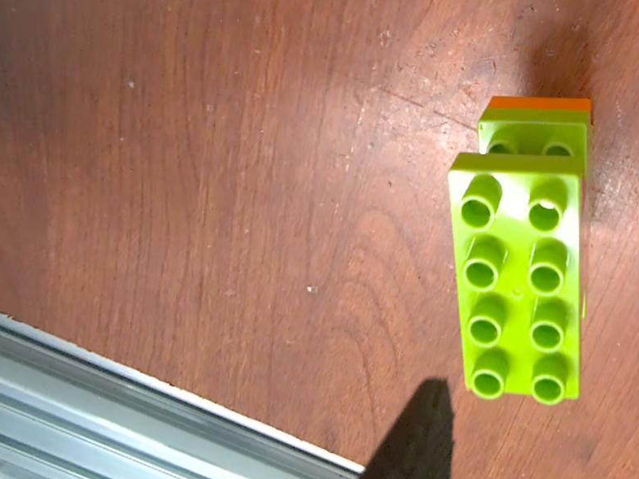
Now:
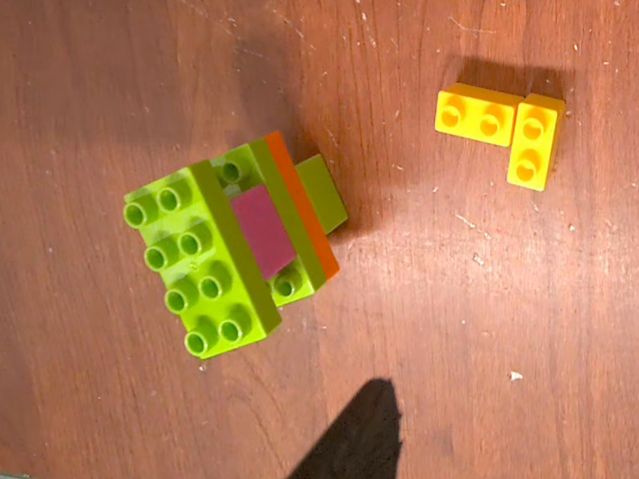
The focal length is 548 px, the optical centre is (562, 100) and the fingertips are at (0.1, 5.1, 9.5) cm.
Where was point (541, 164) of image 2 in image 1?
out of view
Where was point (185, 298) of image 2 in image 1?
[497, 328]
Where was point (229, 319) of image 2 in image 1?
[551, 374]
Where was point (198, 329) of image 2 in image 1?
[493, 367]
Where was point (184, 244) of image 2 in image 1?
[536, 274]
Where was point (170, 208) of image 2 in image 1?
[538, 225]
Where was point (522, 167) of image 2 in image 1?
out of view
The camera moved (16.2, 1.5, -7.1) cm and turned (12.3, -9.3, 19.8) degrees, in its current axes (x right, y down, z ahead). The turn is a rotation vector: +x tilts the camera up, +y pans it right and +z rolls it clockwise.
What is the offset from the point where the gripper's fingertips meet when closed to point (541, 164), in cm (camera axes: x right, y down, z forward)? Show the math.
Match in image 1: out of view, so can't triangulate
Depth by eye ≈ 21.5 cm
Right of the camera = (x − centre x) × depth ÷ focal length = (541 − 562) × 21.5 ÷ 548 = -0.8 cm
Down from the camera = (y − centre y) × depth ÷ focal length = (164 − 100) × 21.5 ÷ 548 = 2.5 cm
From the fingertips = (right, down, depth) − fingertips = (-0.8, 2.5, 21.5) − (0.1, 5.1, 9.5) = (-0.9, -2.6, 12.0) cm
Would the fingertips close on that exact spot? no
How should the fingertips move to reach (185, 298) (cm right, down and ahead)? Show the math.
Match in image 1: (497, 328)
Lens distortion: small
Without the rotation = (497, 328) rotated by (-12.3, 9.3, -19.8) degrees = (696, 476)
Disparity in x = 696 − 185 = 511 px
Pixels from centre = 696 − 562 = 134 px
Depth = (focal length × move right − pixels from centre × move ahead) ÷ disparity = (548 × 16.2 − 134 × (-7.1)) ÷ 511 = (8877.6 − (-951.4)) ÷ 511 = 9829 ÷ 511 = 19.2 cm
Right of the camera ≈ -13.2 cm
Down from the camera ≈ 6.5 cm
From the fingertips = (right, down, depth) − fingertips = (-13.2, 6.5, 19.2) − (0.1, 5.1, 9.5) = (-13.3, 1.4, 9.7) cm
Would the fingertips close on that exact spot? no
